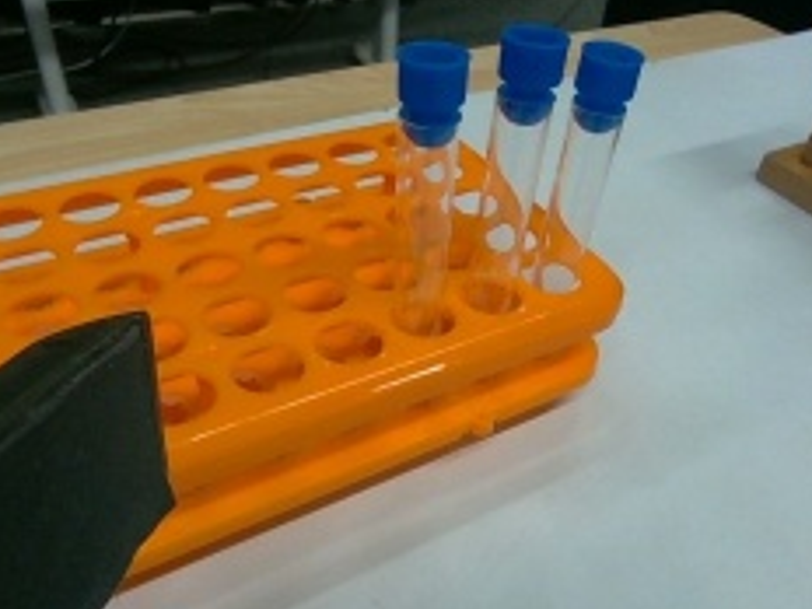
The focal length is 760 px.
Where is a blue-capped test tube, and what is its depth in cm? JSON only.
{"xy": [607, 78], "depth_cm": 18.8}
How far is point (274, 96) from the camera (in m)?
0.454
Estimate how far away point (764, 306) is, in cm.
30.9
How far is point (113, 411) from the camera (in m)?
0.075
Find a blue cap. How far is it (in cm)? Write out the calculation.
Position in the image: (432, 61)
Edges: (432, 43), (432, 145)
Size in pixels = 145 − 43 = 102 px
Real size ≈ 2.2 cm
Depth = focal length × real size / size in pixels = 760 × 2.2 / 102 = 16.4 cm
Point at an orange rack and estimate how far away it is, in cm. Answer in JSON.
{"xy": [236, 239], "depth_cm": 22.9}
